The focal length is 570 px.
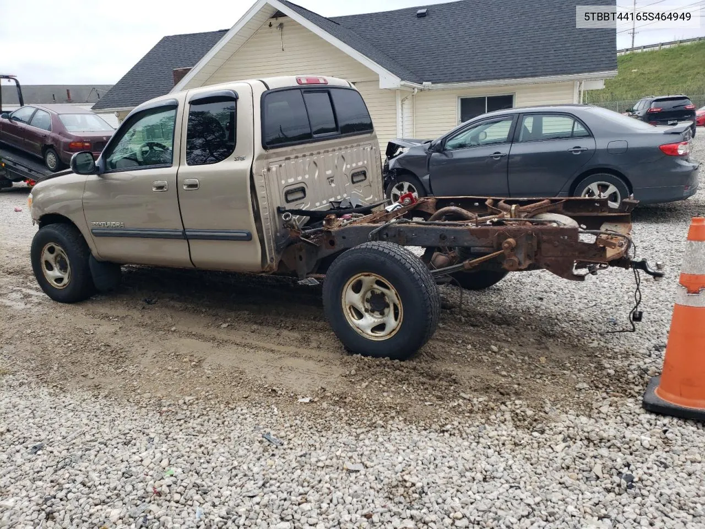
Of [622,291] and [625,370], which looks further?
[622,291]

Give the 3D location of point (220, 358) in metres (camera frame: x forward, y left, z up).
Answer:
(4.45, 1.03, -0.73)

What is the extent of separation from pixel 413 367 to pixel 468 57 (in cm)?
1481

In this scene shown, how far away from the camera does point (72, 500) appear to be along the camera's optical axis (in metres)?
2.89

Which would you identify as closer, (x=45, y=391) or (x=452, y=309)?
(x=45, y=391)

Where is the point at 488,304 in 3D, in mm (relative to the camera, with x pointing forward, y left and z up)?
(5246, -1253, -367)

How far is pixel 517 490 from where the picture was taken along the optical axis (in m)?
2.77

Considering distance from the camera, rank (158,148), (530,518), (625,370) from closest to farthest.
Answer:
(530,518)
(625,370)
(158,148)

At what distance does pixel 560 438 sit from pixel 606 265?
52.9 inches

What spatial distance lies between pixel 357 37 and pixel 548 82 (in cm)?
636

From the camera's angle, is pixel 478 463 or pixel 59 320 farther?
pixel 59 320

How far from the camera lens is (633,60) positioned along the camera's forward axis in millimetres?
61094

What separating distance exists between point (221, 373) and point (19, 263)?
5151 mm

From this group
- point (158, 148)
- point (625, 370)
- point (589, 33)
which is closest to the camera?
point (625, 370)

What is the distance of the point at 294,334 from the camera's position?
15.7 feet

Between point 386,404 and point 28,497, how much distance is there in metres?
2.01

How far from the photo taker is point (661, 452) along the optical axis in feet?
9.77

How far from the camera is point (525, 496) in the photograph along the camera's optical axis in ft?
8.93

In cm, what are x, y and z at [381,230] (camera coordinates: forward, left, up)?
(423, -22, 25)

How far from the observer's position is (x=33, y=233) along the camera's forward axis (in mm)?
9914

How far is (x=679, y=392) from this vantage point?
129 inches

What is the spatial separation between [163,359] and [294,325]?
112 centimetres

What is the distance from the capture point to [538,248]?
379 cm
